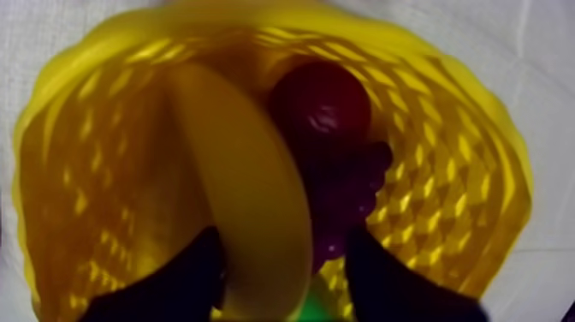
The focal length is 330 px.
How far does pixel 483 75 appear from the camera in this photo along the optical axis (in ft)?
0.670

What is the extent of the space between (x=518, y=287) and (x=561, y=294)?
195 millimetres

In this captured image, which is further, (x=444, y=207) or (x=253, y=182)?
(x=444, y=207)

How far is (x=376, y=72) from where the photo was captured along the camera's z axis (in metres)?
0.141

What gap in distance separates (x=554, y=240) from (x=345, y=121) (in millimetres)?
359

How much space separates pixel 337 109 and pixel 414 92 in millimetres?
35

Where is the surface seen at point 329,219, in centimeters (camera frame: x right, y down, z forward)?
(1.6, 2.7, 15.6)

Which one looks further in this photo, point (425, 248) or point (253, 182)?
point (425, 248)

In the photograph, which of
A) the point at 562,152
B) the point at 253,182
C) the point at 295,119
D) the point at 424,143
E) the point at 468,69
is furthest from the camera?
the point at 562,152

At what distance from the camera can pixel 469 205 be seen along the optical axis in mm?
150

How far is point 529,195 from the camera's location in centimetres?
11.3

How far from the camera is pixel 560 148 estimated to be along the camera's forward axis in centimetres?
25.5

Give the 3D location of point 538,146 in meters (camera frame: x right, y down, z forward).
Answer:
(0.220, -0.014, 0.245)

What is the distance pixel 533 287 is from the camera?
34.3 centimetres

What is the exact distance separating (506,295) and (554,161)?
17.7 cm

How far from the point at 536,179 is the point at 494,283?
4.98 inches

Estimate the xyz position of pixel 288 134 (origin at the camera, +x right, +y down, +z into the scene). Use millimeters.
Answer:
(-4, -13, 150)

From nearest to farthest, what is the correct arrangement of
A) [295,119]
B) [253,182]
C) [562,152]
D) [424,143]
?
[253,182] < [295,119] < [424,143] < [562,152]

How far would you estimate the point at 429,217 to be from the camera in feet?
0.563

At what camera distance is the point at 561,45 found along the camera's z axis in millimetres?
212

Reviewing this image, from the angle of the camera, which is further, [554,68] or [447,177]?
[554,68]

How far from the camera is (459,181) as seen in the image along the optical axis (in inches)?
6.05

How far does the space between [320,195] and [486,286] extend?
9.1 cm
